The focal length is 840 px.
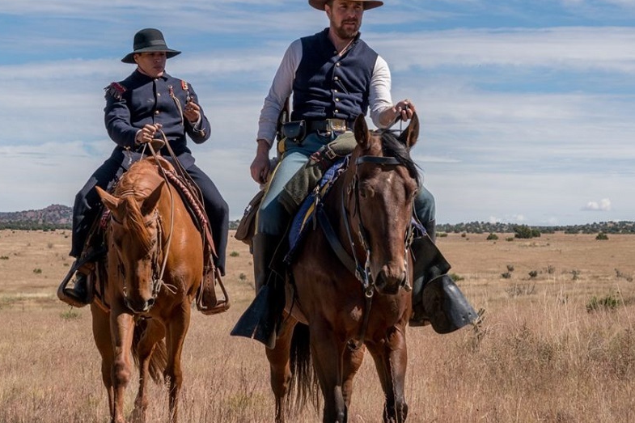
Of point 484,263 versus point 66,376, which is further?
point 484,263

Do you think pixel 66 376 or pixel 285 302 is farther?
pixel 66 376

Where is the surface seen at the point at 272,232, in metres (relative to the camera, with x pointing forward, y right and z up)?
(6.38, -0.34, -0.16)

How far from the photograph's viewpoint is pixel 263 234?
640 centimetres

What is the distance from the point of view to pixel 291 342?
24.5ft

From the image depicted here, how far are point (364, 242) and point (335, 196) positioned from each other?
34.4 inches

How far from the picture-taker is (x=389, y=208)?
493 centimetres

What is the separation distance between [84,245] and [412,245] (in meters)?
3.64

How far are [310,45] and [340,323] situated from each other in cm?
251

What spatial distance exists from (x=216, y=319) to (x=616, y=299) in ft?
29.6

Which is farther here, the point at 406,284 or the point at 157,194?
the point at 157,194

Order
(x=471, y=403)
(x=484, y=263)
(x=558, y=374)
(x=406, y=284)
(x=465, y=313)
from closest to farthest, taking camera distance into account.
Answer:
1. (x=406, y=284)
2. (x=465, y=313)
3. (x=471, y=403)
4. (x=558, y=374)
5. (x=484, y=263)

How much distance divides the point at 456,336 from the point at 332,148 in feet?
21.4

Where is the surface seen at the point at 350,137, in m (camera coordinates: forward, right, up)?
(6.40, 0.25, 0.57)

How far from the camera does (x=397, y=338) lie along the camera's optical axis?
567 centimetres

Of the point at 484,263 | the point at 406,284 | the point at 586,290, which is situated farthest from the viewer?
the point at 484,263

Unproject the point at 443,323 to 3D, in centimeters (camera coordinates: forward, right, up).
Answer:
(615, 92, -82)

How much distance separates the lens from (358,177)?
5186 millimetres

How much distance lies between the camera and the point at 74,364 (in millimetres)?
11905

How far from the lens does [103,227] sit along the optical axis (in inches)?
313

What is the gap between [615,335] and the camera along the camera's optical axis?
10714 millimetres

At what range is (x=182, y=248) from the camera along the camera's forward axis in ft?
25.4

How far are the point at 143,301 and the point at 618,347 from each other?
20.5 feet
